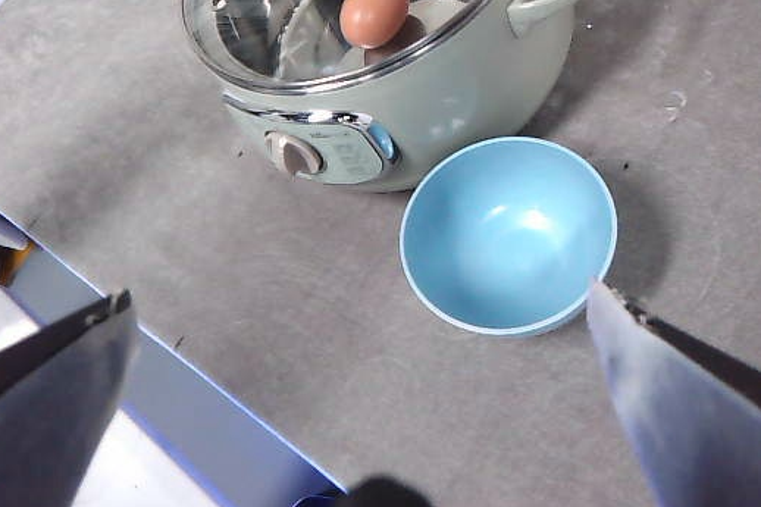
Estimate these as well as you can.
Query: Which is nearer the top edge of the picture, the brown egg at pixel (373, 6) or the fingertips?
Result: The brown egg at pixel (373, 6)
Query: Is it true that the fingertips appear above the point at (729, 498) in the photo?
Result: Yes
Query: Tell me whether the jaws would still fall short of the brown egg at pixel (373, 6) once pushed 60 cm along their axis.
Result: No
